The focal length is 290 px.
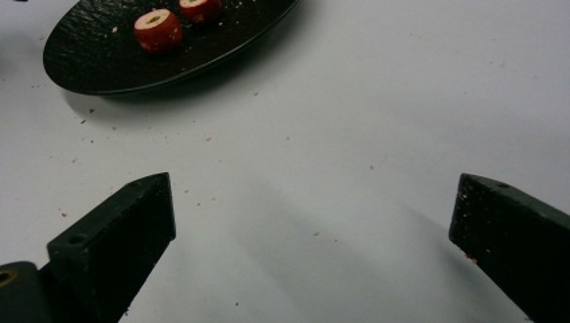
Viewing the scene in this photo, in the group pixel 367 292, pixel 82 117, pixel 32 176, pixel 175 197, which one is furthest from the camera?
pixel 82 117

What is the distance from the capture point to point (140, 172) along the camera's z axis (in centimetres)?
15.6

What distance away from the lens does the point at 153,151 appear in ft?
0.534

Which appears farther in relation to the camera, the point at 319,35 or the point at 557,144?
the point at 319,35

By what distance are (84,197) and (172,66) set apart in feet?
0.292

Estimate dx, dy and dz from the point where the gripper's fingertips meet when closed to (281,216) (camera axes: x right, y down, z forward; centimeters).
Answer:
(-1.0, 1.5, 1.2)

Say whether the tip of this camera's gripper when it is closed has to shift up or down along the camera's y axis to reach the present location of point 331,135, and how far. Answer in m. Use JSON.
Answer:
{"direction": "up", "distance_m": 0.021}

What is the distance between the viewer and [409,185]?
120 mm

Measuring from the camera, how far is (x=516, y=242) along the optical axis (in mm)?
68

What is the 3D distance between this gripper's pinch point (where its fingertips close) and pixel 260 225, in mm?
29

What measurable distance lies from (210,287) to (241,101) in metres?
0.102

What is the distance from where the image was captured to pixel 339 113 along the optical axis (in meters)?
0.150

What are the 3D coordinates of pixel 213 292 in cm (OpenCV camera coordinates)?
(-2.7, 5.0, 11.2)

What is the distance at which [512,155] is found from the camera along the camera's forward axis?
0.386ft

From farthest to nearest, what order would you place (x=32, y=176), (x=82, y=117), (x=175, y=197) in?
(x=82, y=117) → (x=32, y=176) → (x=175, y=197)

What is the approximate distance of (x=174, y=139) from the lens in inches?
6.50

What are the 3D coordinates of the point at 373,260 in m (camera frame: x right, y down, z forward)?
(0.033, 0.036, 0.107)

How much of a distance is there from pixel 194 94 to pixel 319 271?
0.432ft

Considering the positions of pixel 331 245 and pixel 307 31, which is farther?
pixel 307 31

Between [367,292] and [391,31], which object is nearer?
[367,292]

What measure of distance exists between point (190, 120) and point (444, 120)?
0.440 ft

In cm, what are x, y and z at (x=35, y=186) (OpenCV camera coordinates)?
(-14.3, 1.4, 16.7)

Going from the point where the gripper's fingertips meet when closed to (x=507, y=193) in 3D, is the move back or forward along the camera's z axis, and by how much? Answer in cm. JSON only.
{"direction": "back", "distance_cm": 4.1}

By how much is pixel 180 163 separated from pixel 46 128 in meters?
0.119

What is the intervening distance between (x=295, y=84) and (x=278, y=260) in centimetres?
10.1

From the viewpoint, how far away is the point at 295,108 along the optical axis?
158mm

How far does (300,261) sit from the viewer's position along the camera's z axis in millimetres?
112
